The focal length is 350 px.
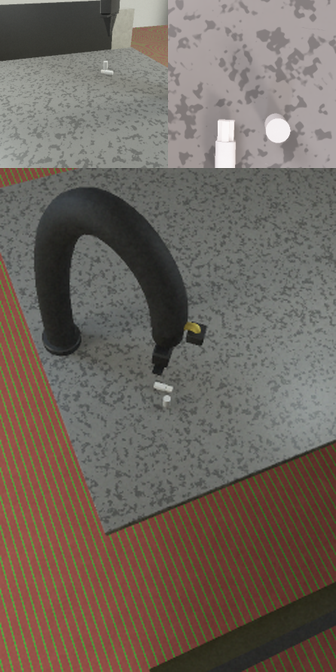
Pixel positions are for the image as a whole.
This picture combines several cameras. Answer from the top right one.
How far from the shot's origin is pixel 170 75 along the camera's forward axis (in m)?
0.27

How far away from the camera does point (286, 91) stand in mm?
265

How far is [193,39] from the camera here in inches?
10.43

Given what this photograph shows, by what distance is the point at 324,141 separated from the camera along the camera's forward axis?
0.871 feet

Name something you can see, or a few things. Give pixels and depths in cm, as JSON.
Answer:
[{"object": "cap", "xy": [276, 128], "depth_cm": 23.5}, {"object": "plug", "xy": [225, 150], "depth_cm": 25.4}]

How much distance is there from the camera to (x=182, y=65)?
26.6 cm

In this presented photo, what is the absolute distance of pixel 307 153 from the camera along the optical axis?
0.27 m

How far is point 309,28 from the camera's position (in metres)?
0.26
